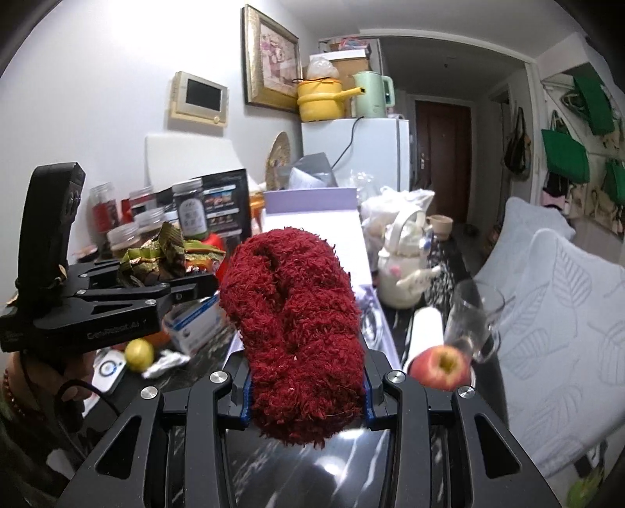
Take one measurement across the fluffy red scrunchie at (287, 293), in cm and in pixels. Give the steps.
Actual size: about 4.6 cm
Edge pixels: (245, 352), (358, 320)
Apparent size = sqrt((358 - 245)^2 + (352 - 320)^2) = 117 px
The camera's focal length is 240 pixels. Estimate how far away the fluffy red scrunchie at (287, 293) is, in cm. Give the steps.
Depth = focal length * actual size / apparent size = 240 * 4.6 / 117 = 9.4 cm
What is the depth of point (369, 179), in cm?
78.2
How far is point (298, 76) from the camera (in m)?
0.98
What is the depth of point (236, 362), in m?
0.09
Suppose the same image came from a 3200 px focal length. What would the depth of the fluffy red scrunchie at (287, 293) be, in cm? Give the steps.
Depth = focal length * actual size / apparent size = 3200 * 4.6 / 117 = 125.8 cm
